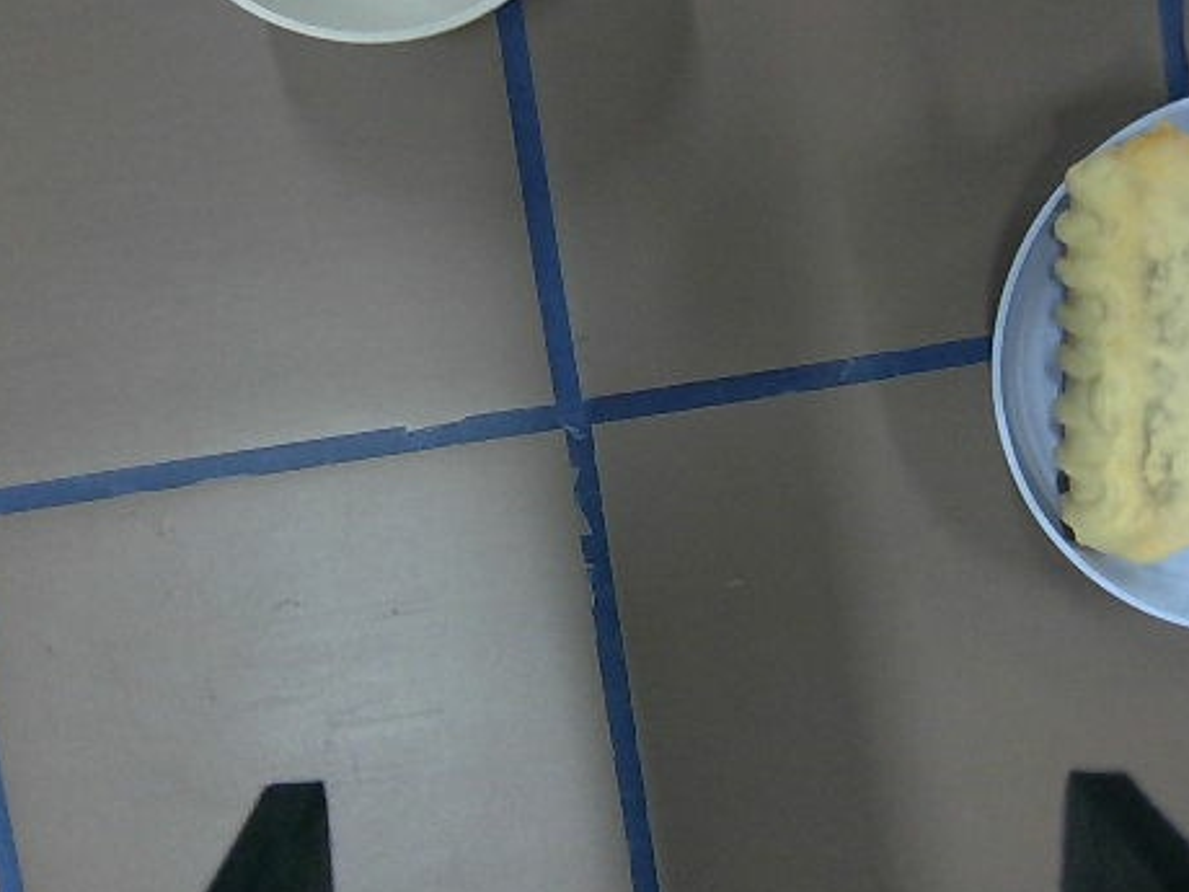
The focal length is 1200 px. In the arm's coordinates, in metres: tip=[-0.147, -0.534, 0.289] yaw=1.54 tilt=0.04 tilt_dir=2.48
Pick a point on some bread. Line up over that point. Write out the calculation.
Bread: at (1154, 407)
Where the gripper would land: (610, 468)
Error right in the picture ≈ 0.182 m
Error up in the picture ≈ 0.027 m
Picture right, in the arm's axes = (cos(yaw), sin(yaw)) = (cos(1.54), sin(1.54)) = (0.031, 1.000)
Picture up, in the arm's axes = (-sin(yaw), cos(yaw)) = (-1.000, 0.031)
Move = error right * picture right + error up * picture up = 0.182 * (0.031, 1.000) + 0.027 * (-1.000, 0.031) = (-0.021, 0.183) m
Goal = tip + move = (-0.147, -0.534) + (-0.021, 0.183) = (-0.168, -0.351) m
Distance to move = sqrt((-0.021)^2 + 0.183^2) = 0.184 m
Lined up before moving (within 0.02 m)? 0.184 >= 0.02, so no
